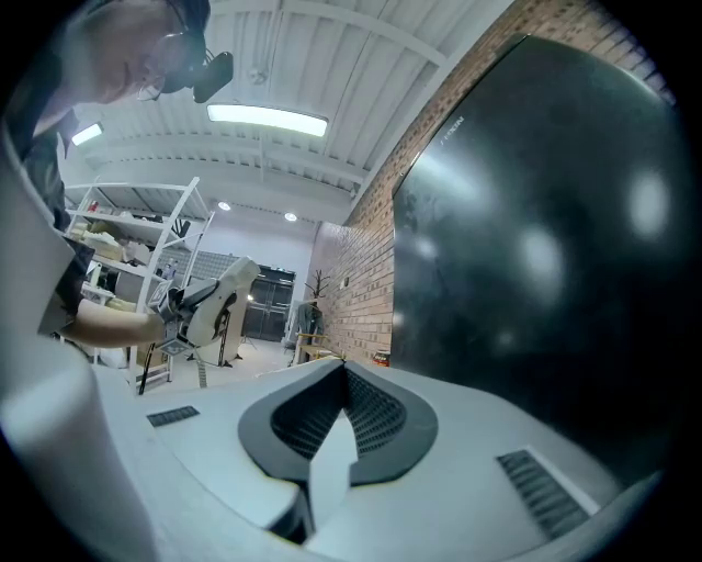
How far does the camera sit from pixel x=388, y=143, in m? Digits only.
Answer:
1.38
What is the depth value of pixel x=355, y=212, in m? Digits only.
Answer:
2.00
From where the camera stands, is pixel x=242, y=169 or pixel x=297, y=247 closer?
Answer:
pixel x=242, y=169
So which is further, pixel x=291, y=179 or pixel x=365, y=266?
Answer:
pixel x=291, y=179
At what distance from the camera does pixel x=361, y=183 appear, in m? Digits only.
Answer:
1.99
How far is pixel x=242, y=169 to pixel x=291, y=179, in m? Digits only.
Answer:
0.75
